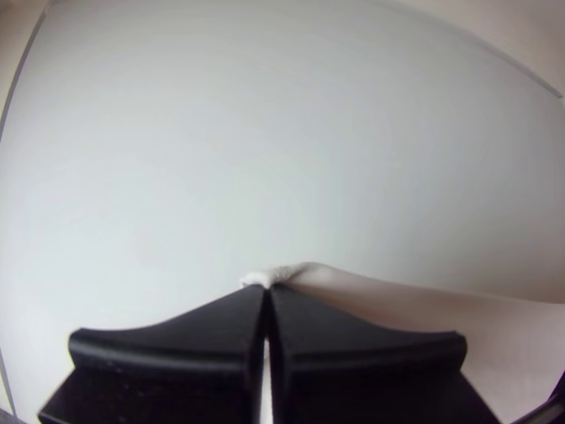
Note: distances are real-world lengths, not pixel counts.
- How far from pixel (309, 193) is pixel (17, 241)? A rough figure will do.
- About 67 centimeters.
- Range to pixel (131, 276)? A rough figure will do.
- Approximately 48 centimeters.
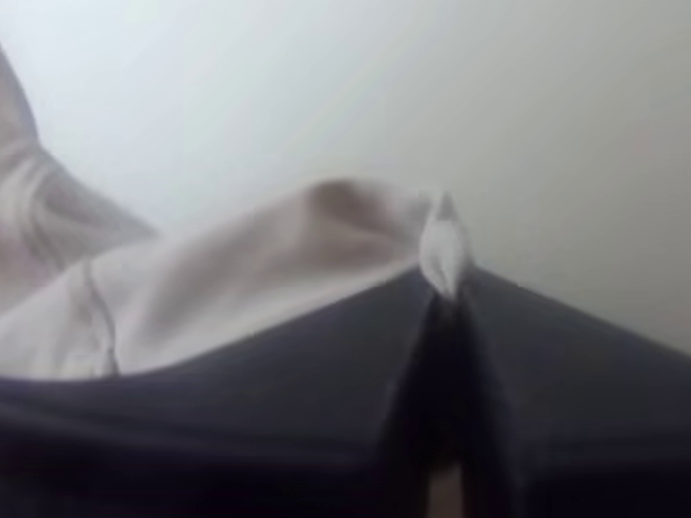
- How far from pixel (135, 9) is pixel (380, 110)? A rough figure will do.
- About 35 centimeters.
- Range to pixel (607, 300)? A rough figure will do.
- Approximately 60 centimeters.
